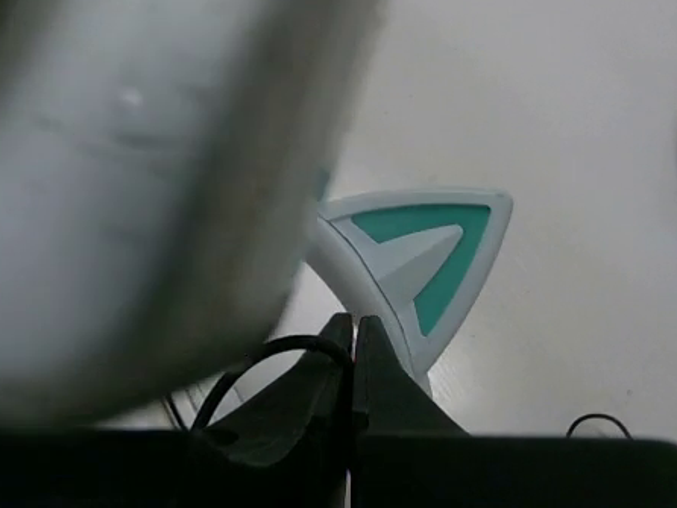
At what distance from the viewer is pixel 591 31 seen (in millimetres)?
434

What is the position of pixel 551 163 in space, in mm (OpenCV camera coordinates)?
(146, -62, 399)

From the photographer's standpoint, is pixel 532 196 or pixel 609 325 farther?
pixel 532 196

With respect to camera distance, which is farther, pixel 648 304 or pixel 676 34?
pixel 676 34

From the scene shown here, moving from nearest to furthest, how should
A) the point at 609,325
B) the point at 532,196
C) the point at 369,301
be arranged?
the point at 369,301 < the point at 609,325 < the point at 532,196

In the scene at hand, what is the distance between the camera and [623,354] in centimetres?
34.6

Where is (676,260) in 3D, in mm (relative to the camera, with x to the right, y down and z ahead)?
(214, 4, 361)

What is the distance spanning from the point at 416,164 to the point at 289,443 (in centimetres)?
35.8

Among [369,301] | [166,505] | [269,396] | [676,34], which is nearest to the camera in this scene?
[166,505]

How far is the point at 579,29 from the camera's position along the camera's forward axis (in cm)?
43.6

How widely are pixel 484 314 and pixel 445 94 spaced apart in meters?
0.168

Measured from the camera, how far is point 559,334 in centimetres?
35.7

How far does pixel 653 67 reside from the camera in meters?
0.415

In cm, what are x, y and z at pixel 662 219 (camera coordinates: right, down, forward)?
(21.1, -2.3, 37.3)

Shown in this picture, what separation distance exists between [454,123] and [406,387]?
35.4cm

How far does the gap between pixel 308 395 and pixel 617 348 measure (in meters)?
0.310

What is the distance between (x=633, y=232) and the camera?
0.372 meters

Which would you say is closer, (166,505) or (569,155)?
(166,505)

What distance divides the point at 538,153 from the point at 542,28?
0.364ft

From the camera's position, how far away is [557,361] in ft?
1.150

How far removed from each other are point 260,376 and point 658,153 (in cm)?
30.3

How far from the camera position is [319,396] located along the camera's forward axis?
0.302 ft

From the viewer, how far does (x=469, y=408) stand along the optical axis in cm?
34.9
